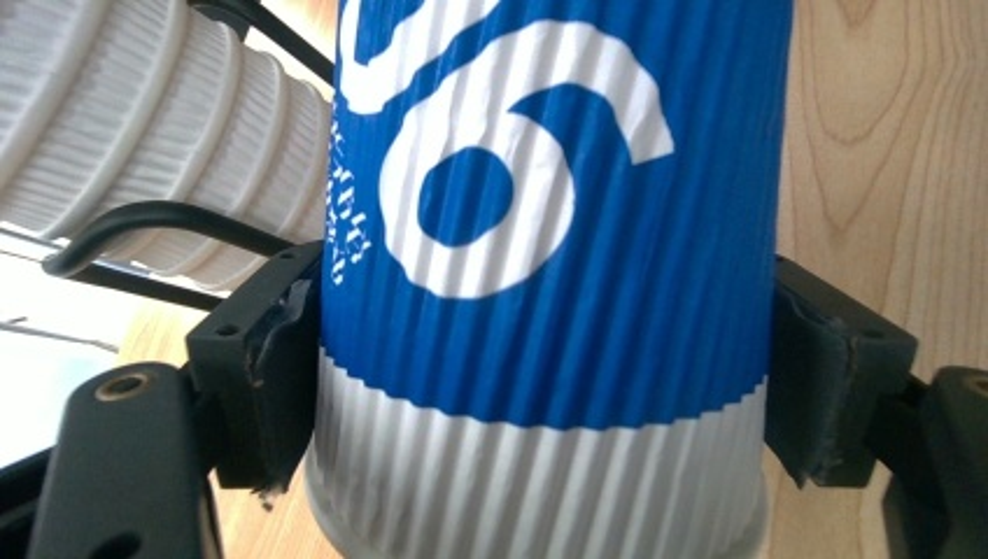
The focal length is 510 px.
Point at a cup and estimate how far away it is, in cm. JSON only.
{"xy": [558, 136], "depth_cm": 4.4}
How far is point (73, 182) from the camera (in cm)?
11.6
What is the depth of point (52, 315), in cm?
191.1
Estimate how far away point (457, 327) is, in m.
0.048
